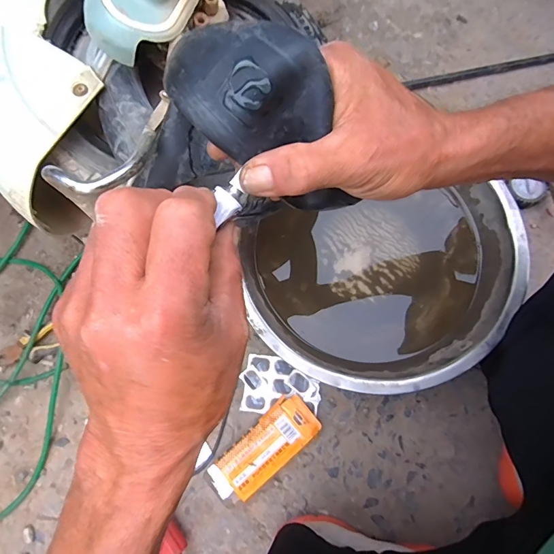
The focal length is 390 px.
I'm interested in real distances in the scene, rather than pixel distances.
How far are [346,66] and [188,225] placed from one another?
0.401 feet

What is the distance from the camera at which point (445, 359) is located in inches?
19.43

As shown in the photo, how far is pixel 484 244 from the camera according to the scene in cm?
55.2

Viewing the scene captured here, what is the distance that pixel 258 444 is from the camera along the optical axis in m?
0.619

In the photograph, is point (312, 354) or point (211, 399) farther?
point (312, 354)

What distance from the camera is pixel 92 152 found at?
0.369 meters

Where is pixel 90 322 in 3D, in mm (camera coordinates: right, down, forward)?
(-72, 18, 152)

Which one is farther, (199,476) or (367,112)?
(199,476)

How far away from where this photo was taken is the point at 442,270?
582 mm

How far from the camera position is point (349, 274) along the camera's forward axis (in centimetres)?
58.8

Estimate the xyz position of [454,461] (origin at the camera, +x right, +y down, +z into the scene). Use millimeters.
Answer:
(289, 300, 636)

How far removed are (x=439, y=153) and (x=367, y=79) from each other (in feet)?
0.183

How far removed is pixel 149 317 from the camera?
149 mm

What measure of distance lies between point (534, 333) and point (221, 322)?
0.342 metres

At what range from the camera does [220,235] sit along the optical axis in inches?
8.34

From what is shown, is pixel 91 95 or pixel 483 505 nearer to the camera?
pixel 91 95

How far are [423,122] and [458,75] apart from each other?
713 mm

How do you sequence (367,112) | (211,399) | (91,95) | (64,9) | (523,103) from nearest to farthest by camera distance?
(211,399)
(367,112)
(523,103)
(91,95)
(64,9)

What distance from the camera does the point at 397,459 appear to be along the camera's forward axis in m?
0.637

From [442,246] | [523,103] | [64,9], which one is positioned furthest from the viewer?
[442,246]

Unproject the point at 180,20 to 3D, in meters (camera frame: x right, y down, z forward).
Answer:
(-0.083, -0.221, 0.338)

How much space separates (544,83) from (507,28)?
144 mm

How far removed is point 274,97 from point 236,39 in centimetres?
3.3
